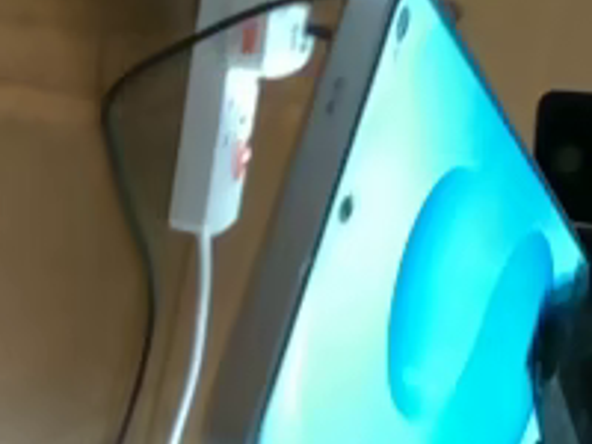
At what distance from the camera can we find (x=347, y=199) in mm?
115

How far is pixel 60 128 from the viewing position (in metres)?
0.459

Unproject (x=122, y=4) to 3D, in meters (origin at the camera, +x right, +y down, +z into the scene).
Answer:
(-0.087, -0.111, 0.487)

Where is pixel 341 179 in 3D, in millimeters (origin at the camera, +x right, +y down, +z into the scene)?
(6, -5, 113)

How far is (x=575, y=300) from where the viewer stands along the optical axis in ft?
0.706

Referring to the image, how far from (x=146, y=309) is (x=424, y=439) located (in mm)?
450

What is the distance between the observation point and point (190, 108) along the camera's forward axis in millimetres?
569

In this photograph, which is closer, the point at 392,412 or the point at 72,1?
the point at 392,412

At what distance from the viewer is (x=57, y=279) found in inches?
19.14

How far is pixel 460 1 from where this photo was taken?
93.4cm

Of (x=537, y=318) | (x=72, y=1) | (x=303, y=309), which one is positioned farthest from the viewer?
(x=72, y=1)

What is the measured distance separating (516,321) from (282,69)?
40.5 centimetres

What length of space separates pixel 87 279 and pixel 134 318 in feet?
0.227

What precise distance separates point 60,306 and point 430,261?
14.94 inches

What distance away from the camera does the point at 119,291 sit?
21.67 inches

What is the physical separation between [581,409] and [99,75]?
33.4 centimetres

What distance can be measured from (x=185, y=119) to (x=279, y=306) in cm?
47.1

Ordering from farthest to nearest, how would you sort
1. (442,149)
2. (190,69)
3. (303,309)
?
(190,69) > (442,149) > (303,309)

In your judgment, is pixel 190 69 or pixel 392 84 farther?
pixel 190 69

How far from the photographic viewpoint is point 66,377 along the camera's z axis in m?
0.514

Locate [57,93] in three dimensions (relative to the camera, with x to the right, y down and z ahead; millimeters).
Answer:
(-109, -60, 450)

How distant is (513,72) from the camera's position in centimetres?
92.0

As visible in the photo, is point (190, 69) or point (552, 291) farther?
point (190, 69)
